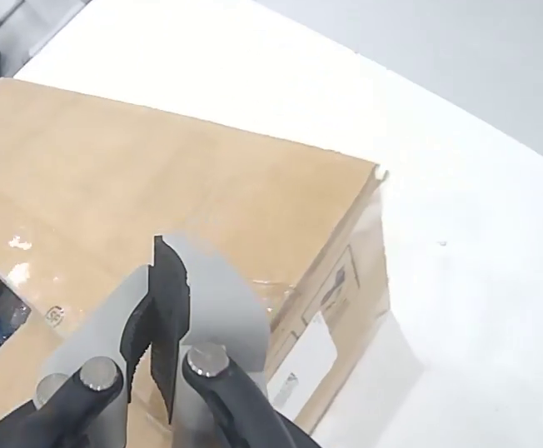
(1) How distant is pixel column 433, row 404 from pixel column 128, row 339? Use centimeters. Format: JSON
Solution: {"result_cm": 22.3}
(2) Which is nearest the camera out of pixel column 244, row 410 and pixel column 311, row 25? Format: JSON
Solution: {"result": "pixel column 244, row 410"}
(3) the depth at pixel column 128, row 339? Use centimeters. Format: JSON
Solution: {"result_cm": 9.0}
(4) Which is closest to the camera between pixel column 201, row 23 and pixel column 539, row 279? Format: JSON
Solution: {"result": "pixel column 539, row 279"}
(5) Range to pixel column 189, row 368? Use centimeters. Format: JSON
Solution: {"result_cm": 7.9}
(6) From the camera, how far is pixel column 433, row 404? Use centimeters. Format: JSON
Solution: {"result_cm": 25.4}
(7) Estimate the true distance between pixel column 201, row 23 and pixel column 539, row 279. Use centimeters. Format: JSON
Solution: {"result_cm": 43.1}
